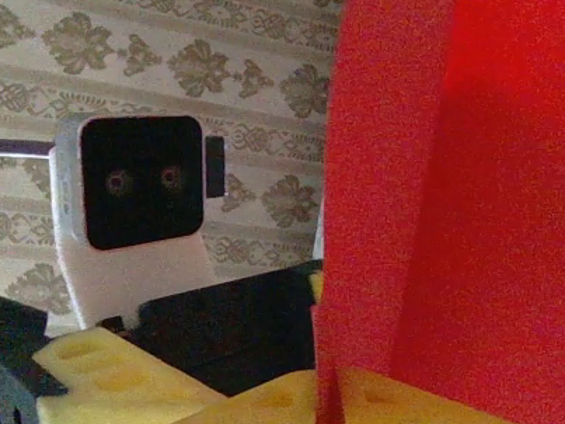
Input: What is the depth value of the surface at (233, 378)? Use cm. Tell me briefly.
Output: The distance between the lens and the surface at (233, 378) is 18.3 cm.
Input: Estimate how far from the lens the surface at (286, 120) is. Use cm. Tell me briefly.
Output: Looking through the camera, the surface at (286, 120) is about 69.3 cm away.
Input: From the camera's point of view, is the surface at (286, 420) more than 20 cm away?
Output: No
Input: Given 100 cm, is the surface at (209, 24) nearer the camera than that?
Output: Yes
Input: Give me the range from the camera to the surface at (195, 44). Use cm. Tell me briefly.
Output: The camera sees the surface at (195, 44) at a depth of 65.2 cm.
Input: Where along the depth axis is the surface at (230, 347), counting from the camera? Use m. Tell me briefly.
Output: In this image, the depth of the surface at (230, 347) is roughly 0.185 m.
